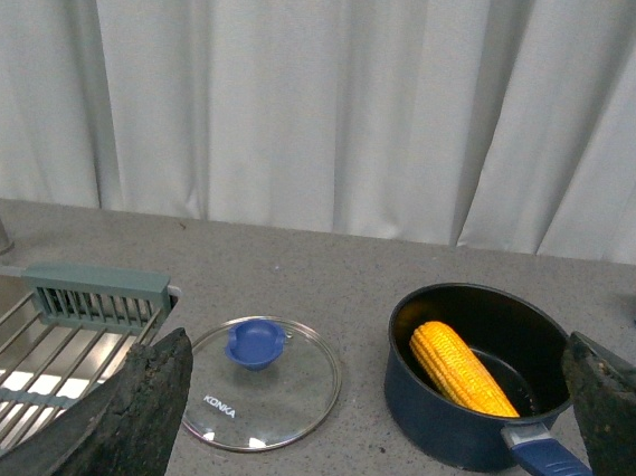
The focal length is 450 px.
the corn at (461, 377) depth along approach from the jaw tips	22.1 cm
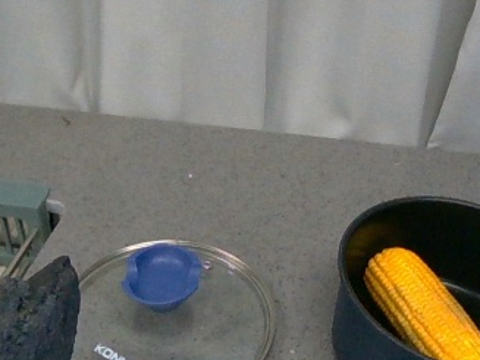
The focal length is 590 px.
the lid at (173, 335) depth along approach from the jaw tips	24.7 cm
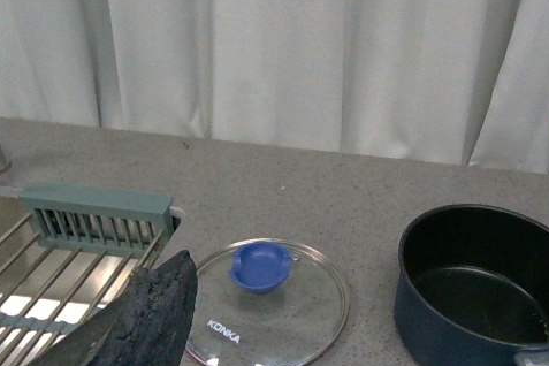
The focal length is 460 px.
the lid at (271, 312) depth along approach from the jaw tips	24.8 cm
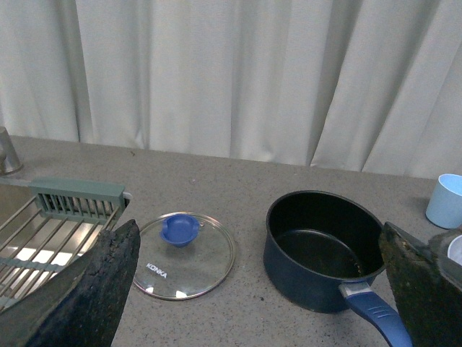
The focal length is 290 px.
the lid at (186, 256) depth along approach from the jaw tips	25.1 cm
